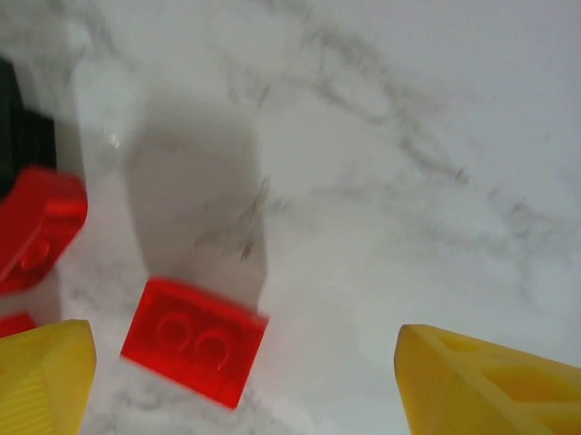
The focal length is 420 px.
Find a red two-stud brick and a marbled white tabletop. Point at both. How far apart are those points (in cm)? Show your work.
Red two-stud brick: at (194, 342), depth ≈ 15.6 cm
Marbled white tabletop: at (415, 82), depth ≈ 17.2 cm
Difference across the image ≈ 13.3 cm
Depth difference = 17.2 - 15.6 = 1.6 cm
Distance = sqrt(difference across the image^2 + depth difference^2) = sqrt(13.3^2 + 1.6^2) = 13.4 cm
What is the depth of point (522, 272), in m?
0.159
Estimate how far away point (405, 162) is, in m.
0.170
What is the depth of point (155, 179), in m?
0.188
